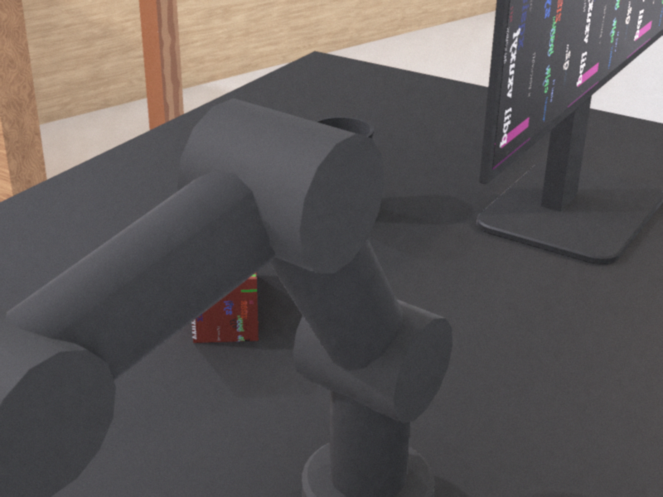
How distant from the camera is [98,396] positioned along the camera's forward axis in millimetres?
469

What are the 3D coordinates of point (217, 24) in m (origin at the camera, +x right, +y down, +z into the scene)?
(-0.464, -0.913, 4.011)

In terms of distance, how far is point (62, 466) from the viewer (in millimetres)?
463

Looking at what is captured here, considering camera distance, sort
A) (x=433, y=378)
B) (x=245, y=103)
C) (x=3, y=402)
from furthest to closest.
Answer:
(x=433, y=378)
(x=245, y=103)
(x=3, y=402)

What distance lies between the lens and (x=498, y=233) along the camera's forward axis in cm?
113.0

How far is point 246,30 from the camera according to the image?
13.506 feet

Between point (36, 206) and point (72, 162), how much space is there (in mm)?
2267

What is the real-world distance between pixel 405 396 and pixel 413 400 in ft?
0.05

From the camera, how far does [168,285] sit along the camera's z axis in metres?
0.47

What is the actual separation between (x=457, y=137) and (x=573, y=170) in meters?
0.26

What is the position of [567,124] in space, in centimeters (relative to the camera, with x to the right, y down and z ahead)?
(26.8, -14.1, 111.9)

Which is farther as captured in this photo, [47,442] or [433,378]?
[433,378]

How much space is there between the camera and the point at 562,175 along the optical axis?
114.8 cm

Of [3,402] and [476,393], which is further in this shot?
[476,393]

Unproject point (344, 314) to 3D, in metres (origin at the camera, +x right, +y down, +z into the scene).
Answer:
(0.008, 0.039, 0.585)

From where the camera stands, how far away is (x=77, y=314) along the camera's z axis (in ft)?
1.51

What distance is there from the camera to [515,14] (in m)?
0.85

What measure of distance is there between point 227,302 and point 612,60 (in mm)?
548

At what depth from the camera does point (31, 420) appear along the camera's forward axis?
43.7cm

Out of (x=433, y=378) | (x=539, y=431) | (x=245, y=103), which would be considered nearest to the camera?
(x=245, y=103)

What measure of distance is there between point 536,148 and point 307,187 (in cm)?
93.6

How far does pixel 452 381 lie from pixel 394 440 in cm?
21.6

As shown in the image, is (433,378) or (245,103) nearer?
(245,103)
